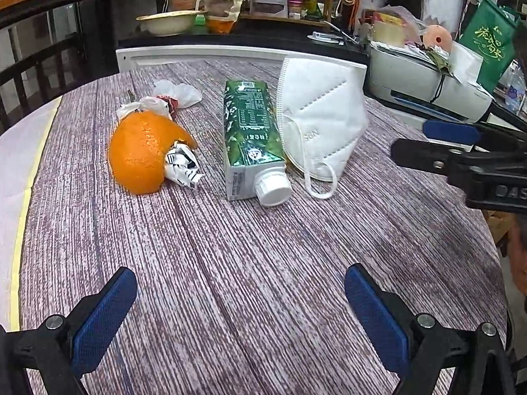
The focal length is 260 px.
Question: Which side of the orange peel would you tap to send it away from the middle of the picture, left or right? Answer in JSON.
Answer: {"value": "right"}

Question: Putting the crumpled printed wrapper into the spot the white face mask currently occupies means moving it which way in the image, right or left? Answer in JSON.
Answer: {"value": "right"}

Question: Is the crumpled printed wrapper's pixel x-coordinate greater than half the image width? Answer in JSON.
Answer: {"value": "no"}

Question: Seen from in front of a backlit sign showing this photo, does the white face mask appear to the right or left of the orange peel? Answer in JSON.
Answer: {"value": "right"}

